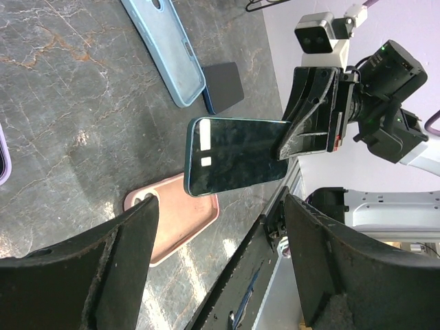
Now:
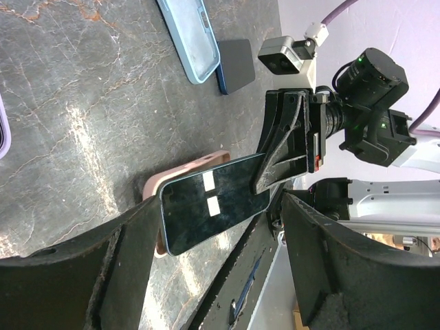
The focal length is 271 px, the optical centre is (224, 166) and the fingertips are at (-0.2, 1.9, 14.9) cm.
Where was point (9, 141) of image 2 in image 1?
[10, 168]
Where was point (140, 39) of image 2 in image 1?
[127, 72]
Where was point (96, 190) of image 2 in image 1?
[89, 208]
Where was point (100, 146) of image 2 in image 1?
[92, 168]
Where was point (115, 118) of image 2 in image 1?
[105, 143]
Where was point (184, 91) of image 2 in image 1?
[172, 115]
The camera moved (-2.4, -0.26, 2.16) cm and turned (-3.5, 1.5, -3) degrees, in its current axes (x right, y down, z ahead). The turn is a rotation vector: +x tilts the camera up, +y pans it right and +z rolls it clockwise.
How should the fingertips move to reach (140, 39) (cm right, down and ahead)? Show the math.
Match in image 1: (127, 72)
Lens distortion: small
Corrected for the turn = (127, 72) rotated by (3.5, -1.5, 3) degrees = (122, 47)
Parallax in x = 122 - 140 = -18 px
Pixels from centre = 122 - 224 = -102 px
Depth = (focal length * move right - pixels from centre * move ahead) / parallax = (271 * (-2.4) - (-102) * 2.16) / (-18) = (-650.4 - (-220.32)) / (-18) = -430.08 / (-18) = 23.9 cm
Right of the camera = (x - centre x) * depth / focal length = (140 - 224) * 23.9 / 271 = -7.4 cm
Down from the camera = (y - centre y) * depth / focal length = (39 - 166) * 23.9 / 271 = -11.2 cm
Offset = (right, down, depth) - fingertips = (-7.4, -11.2, 23.9) - (-0.2, 1.9, 14.9) = (-7.2, -13.1, 9.0) cm
Between the fingers? no
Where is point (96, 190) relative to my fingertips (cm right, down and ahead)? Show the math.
Match in image 1: (89, 208)
Lens distortion: small
Corrected for the turn = (89, 208) rotated by (3.5, -1.5, 3) degrees = (79, 184)
Parallax in x = 79 - 96 = -17 px
Pixels from centre = 79 - 224 = -145 px
Depth = (focal length * move right - pixels from centre * move ahead) / parallax = (271 * (-2.4) - (-145) * 2.16) / (-17) = (-650.4 - (-313.2)) / (-17) = -337.2 / (-17) = 19.8 cm
Right of the camera = (x - centre x) * depth / focal length = (96 - 224) * 19.8 / 271 = -9.4 cm
Down from the camera = (y - centre y) * depth / focal length = (190 - 166) * 19.8 / 271 = 1.8 cm
Offset = (right, down, depth) - fingertips = (-9.4, 1.8, 19.8) - (-0.2, 1.9, 14.9) = (-9.2, -0.1, 4.9) cm
Between the fingers? no
